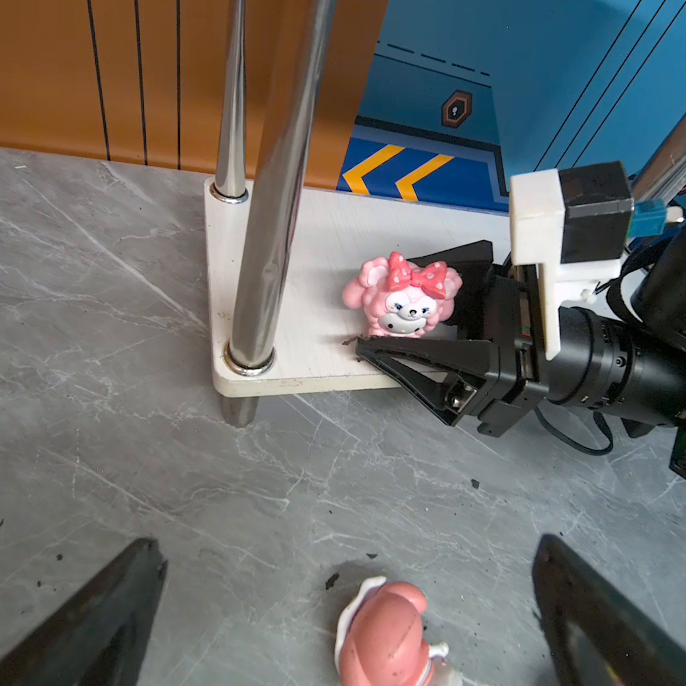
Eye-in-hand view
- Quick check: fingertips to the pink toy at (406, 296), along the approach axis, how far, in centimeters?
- 15.4 centimeters.
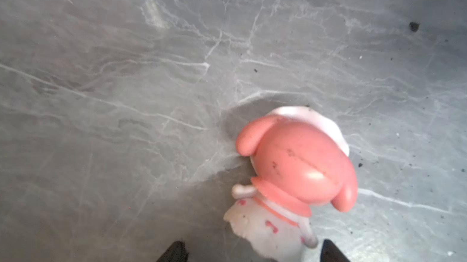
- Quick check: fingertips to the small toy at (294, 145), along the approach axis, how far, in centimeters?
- 1.0 centimeters.
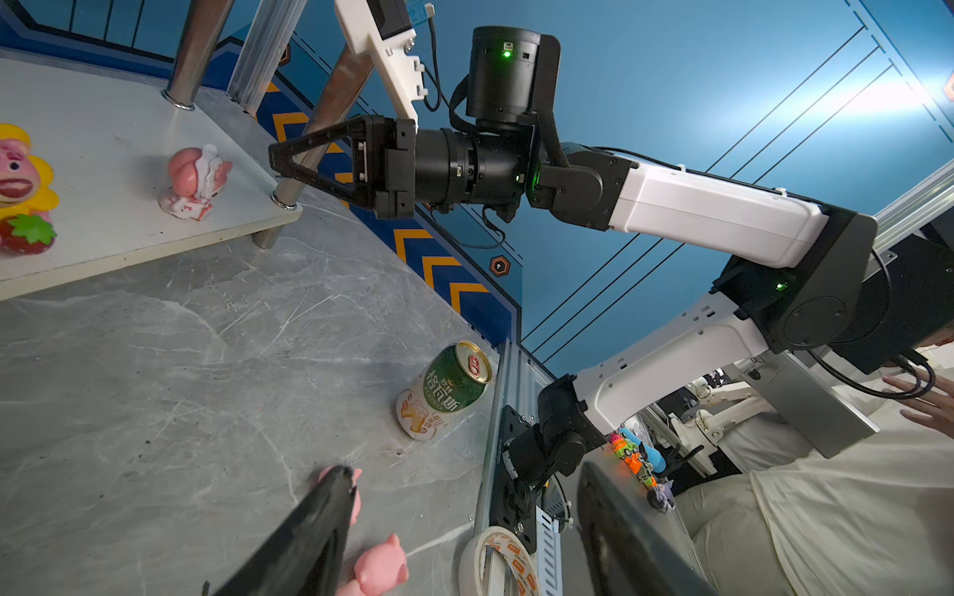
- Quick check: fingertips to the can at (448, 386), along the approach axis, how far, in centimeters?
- 21.4 centimeters.
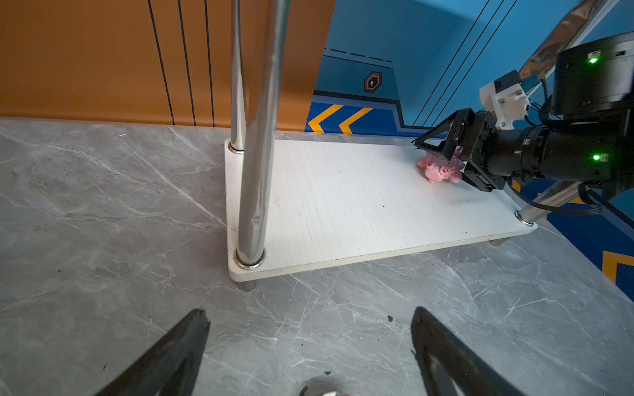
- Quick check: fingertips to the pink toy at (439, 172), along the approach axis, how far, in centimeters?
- 28.5 centimeters.
